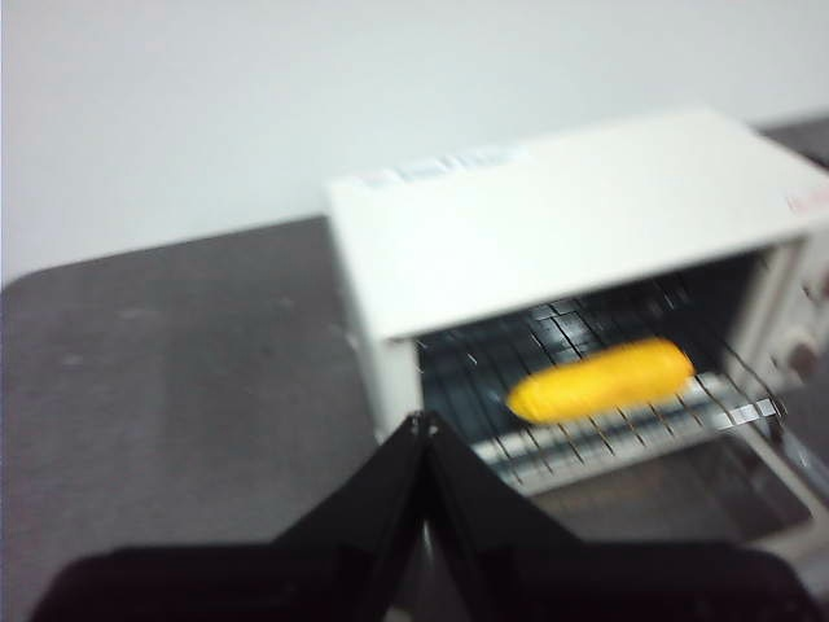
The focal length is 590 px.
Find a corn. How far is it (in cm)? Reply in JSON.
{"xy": [640, 372], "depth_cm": 41.7}
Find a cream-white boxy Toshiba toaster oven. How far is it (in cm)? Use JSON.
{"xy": [496, 264], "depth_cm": 37.2}
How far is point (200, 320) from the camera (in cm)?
67.8
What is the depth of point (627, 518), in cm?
44.8
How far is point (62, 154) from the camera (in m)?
0.709
